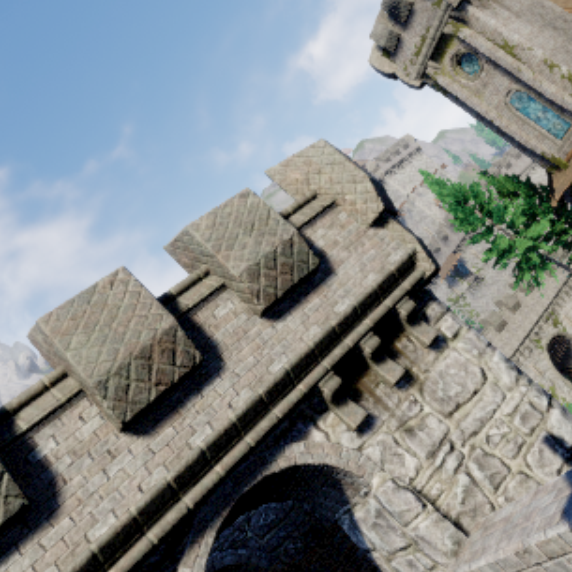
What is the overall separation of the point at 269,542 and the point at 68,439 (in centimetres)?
935

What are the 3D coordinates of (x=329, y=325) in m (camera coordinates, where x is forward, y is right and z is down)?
(9.62, 0.71, 0.55)

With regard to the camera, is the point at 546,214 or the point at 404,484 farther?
the point at 546,214

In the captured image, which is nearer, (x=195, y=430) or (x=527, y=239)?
(x=195, y=430)

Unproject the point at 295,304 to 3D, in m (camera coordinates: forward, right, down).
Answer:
(9.77, 0.18, 0.23)

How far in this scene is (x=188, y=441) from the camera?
27.7 feet

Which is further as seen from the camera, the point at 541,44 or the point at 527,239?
the point at 527,239

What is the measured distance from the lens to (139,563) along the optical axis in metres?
7.81

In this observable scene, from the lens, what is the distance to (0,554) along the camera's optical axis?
751cm

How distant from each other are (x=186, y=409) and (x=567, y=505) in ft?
15.8

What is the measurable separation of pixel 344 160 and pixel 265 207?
195cm

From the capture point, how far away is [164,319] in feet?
28.4

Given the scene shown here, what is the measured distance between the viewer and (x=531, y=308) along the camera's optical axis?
5765 centimetres

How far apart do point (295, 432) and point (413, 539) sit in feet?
7.17

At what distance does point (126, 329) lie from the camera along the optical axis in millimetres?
8503

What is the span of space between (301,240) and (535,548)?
5.34 meters

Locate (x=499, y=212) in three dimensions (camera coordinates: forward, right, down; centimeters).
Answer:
(3595, 1330, -462)

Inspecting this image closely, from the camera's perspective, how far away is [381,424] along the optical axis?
9.53 m

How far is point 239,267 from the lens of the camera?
9.33 meters

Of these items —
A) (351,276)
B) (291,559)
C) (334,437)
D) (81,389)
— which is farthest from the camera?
(291,559)

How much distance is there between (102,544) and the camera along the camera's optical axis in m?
7.66

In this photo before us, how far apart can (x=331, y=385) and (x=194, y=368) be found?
207 cm

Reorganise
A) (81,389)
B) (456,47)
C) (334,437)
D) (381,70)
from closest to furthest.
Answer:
(81,389)
(334,437)
(456,47)
(381,70)
